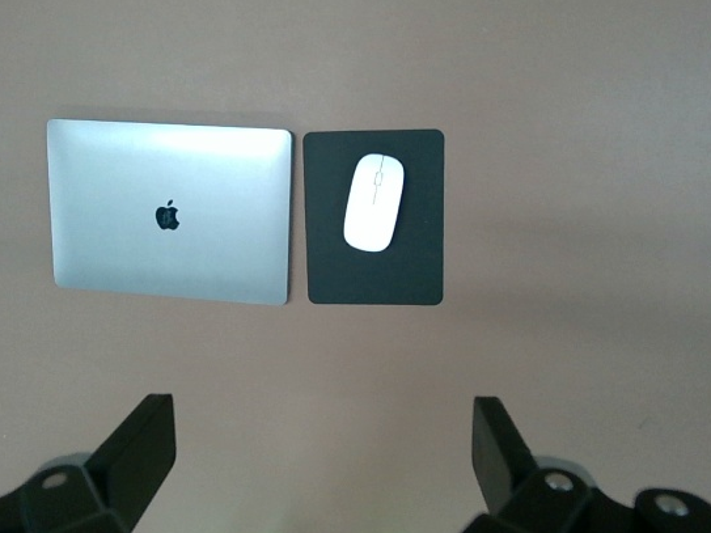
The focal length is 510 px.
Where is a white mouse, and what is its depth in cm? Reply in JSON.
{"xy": [375, 193], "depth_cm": 57.9}
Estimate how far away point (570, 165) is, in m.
0.575
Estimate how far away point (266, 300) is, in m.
0.624
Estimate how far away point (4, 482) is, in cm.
70.6
